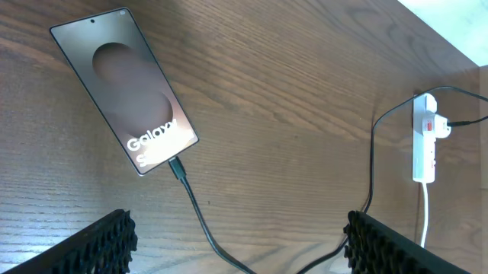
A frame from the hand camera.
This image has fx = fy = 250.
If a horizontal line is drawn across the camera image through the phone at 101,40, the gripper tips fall below it.
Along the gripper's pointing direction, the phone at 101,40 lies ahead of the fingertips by 19.0cm.
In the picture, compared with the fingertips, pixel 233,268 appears lower.
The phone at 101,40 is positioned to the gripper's left.
